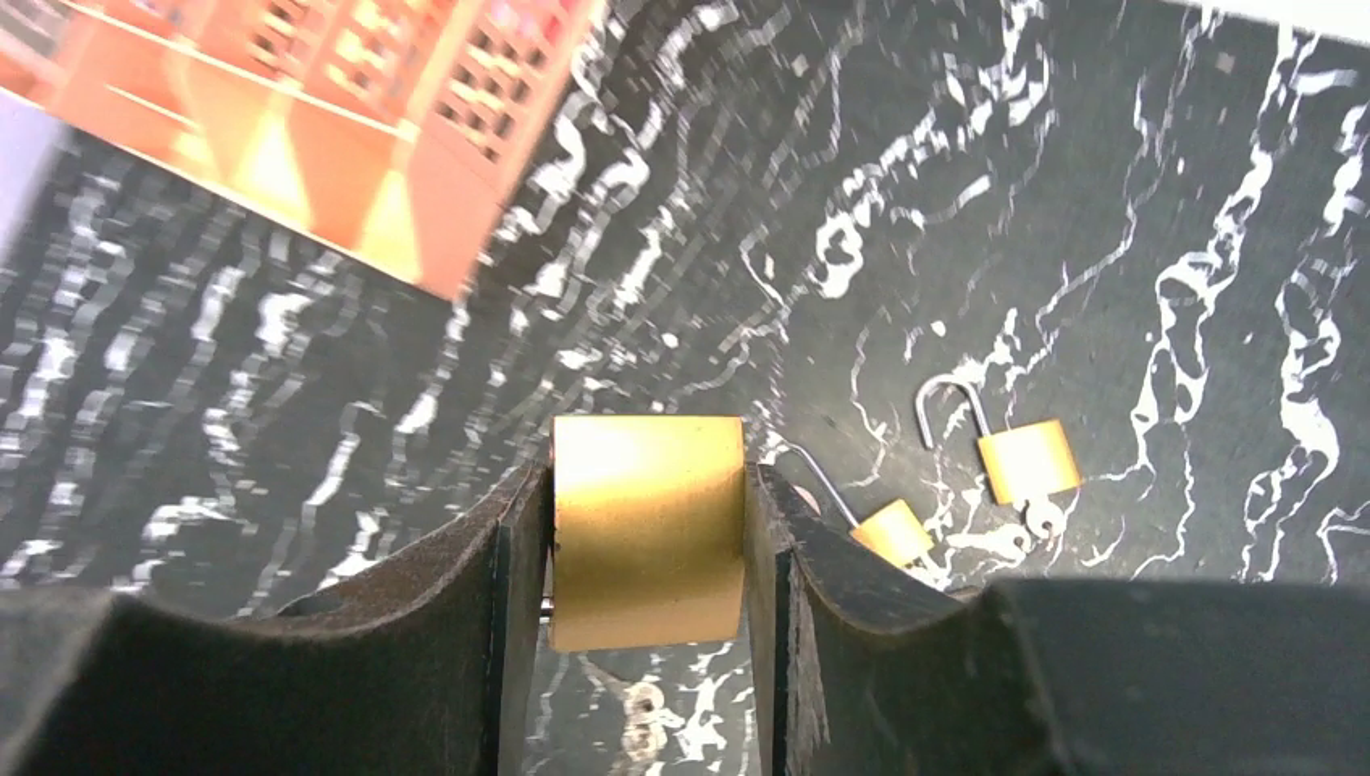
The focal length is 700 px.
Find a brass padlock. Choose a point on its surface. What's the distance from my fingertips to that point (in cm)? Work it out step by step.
Where the fingertips would meet: at (649, 478), depth: about 14.9 cm
Brass padlock: at (647, 526), depth: about 14.0 cm
Ahead = object depth - fingertip depth = 14.0 - 14.9 = -0.9 cm
Right of the fingertips: about 0.0 cm
Down from the fingertips: about 0.8 cm
Distance = sqrt(ahead^2 + right^2 + down^2) = sqrt((-0.9)^2 + 0.0^2 + 0.8^2) = 1.2 cm
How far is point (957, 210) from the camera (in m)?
0.350
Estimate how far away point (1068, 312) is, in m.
0.330
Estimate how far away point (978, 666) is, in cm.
4.3
